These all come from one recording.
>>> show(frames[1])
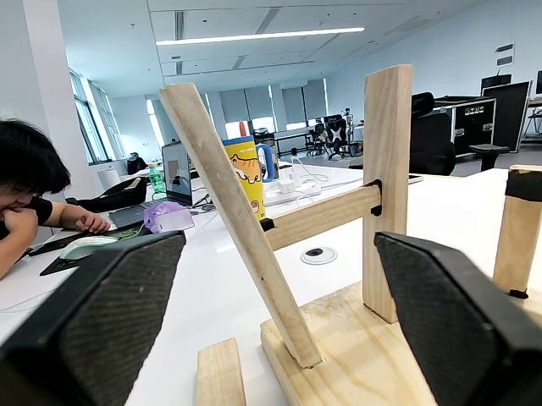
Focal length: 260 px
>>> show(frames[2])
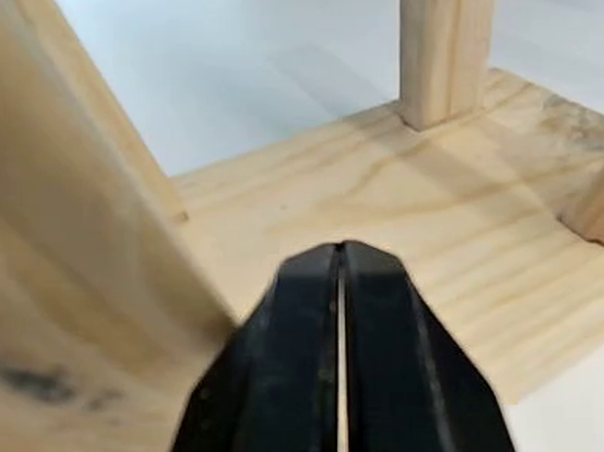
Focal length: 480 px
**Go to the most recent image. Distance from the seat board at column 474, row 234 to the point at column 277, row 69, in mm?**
202

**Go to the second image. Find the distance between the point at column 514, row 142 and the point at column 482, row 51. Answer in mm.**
44

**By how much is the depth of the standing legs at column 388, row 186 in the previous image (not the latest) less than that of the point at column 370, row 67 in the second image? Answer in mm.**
100

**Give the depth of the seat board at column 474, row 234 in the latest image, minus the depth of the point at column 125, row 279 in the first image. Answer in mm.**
112

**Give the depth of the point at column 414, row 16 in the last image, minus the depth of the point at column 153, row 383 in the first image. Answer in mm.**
-36

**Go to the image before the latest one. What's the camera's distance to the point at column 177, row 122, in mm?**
143

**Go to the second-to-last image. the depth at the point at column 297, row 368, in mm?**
200

